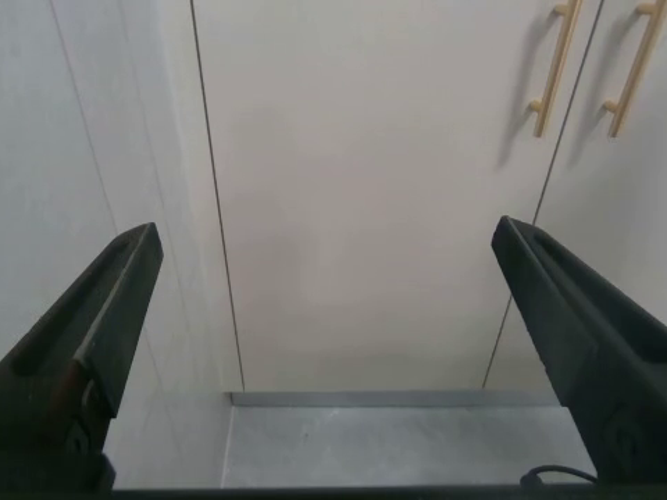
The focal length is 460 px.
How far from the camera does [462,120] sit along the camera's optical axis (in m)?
0.50

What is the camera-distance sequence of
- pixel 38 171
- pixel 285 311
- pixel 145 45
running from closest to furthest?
pixel 38 171 < pixel 145 45 < pixel 285 311

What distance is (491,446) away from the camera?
2.644ft

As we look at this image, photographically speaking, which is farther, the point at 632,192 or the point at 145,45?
the point at 632,192

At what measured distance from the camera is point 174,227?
1.531ft

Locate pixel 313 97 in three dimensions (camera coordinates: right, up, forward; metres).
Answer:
(-0.023, 0.159, 0.474)

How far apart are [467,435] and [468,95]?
1.967ft

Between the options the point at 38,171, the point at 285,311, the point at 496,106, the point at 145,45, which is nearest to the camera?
the point at 38,171

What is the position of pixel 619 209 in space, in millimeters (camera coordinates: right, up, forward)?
(345, 50, 581)

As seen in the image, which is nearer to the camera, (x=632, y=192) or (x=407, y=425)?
(x=632, y=192)

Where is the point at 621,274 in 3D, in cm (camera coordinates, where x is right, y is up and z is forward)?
(38.6, -3.3, 64.3)

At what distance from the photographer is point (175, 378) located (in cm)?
48.5

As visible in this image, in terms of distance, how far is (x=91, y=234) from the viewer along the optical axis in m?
0.28

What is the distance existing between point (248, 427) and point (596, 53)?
2.373 feet

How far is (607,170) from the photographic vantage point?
547 millimetres

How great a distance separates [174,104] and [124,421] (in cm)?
30.6

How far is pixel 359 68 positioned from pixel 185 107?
0.18m

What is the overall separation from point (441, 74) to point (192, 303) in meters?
0.38

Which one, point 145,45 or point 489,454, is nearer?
point 145,45

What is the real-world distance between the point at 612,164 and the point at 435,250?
218 mm

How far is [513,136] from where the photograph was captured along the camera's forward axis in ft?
1.69

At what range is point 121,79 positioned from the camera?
322 mm

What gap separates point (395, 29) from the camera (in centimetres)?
44.1
